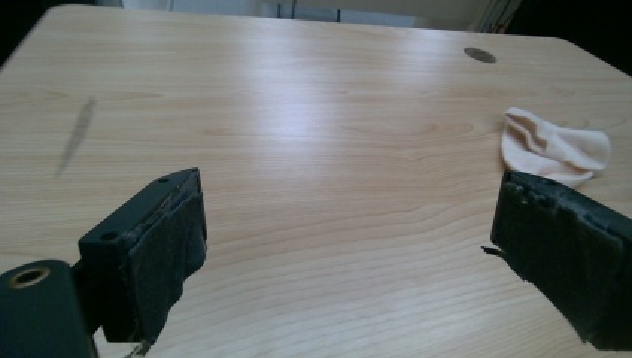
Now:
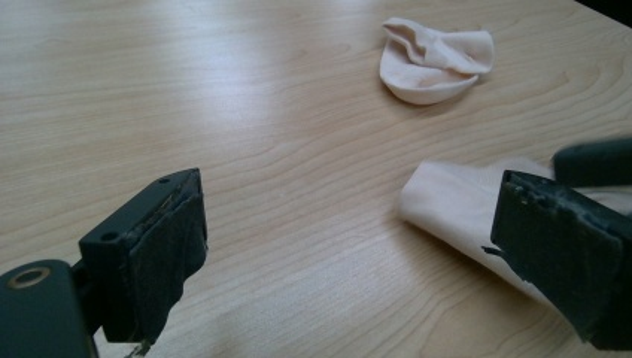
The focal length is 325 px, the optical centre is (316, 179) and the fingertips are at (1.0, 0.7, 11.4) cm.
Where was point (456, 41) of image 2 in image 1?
[573, 137]
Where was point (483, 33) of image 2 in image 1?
[599, 134]
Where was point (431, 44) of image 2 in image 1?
[549, 136]
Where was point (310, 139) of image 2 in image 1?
[449, 205]
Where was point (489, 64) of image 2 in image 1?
[603, 163]
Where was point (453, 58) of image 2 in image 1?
[571, 153]
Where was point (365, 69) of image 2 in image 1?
[487, 149]
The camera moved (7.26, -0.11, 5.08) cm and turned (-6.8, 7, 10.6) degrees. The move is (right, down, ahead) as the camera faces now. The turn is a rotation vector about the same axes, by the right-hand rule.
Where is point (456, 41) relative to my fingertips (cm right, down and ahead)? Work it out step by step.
In image 1: (573, 137)
Lens distortion: small
Without the rotation = (573, 137) rotated by (6.8, -7, -10.6) degrees = (506, 61)
Parallax in x = 506 − 456 = 50 px
Pixels from centre = 506 − 316 = 190 px
Depth = (focal length × move right − pixels from centre × move ahead) ÷ parallax = (325 × 7.26 − 190 × 5.08) ÷ 50 = (2359.5 − 965.2) ÷ 50 = 1394.3 ÷ 50 = 27.9 cm
Right of the camera ≈ 12.2 cm
Down from the camera ≈ -12.0 cm
Offset = (right, down, depth) − fingertips = (12.2, -12.0, 27.9) − (1.0, 0.7, 11.4) = (11.2, -12.7, 16.5) cm
Between the fingers? no
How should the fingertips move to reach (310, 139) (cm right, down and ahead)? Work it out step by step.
In image 1: (449, 205)
Lens distortion: small
Without the rotation = (449, 205) rotated by (6.8, -7, -10.6) degrees = (404, 146)
Parallax in x = 404 − 310 = 94 px
Pixels from centre = 404 − 316 = 88 px
Depth = (focal length × move right − pixels from centre × move ahead) ÷ parallax = (325 × 7.26 − 88 × 5.08) ÷ 94 = (2359.5 − 447.04) ÷ 94 = 1912.46 ÷ 94 = 20.3 cm
Right of the camera = (x − centre x) × depth ÷ focal length = (310 − 316) × 20.3 ÷ 325 = -0.4 cm
Down from the camera = (y − centre y) × depth ÷ focal length = (139 − 179) × 20.3 ÷ 325 = -2.5 cm
Offset = (right, down, depth) − fingertips = (-0.4, -2.5, 20.3) − (1.0, 0.7, 11.4) = (-1.4, -3.2, 8.9) cm
Between the fingers? no
